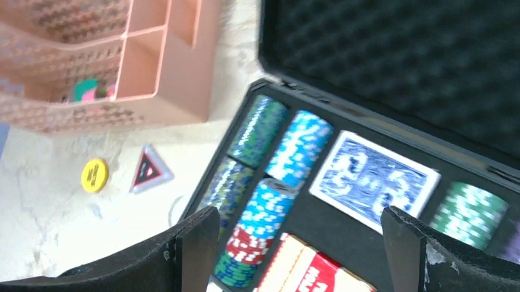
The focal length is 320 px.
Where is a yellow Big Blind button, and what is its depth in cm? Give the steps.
Pixel: (94, 174)
Endpoints: (94, 159), (94, 192)
Apparent size = 192 − 159 = 33 px
Actual size ≈ 5.1 cm
Distance from the camera = focal length × actual size / apparent size = 320 × 5.1 / 33 = 49.5 cm
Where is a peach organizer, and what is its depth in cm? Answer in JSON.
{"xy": [137, 43], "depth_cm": 38.0}
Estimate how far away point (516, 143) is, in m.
0.239
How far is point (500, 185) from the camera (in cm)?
23.9
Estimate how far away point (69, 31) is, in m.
0.495
